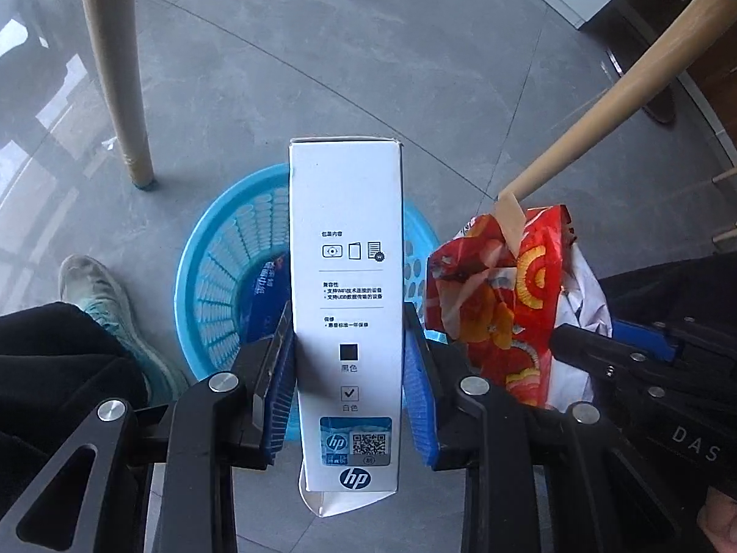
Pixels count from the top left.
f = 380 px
How much jaw opening does the white HP box seen at 347,273 require?
=> It's about 2.9 centimetres across.
How far is the white HP box seen at 347,273 from me, looking through this camera?
=> I'd estimate 9.5 centimetres.
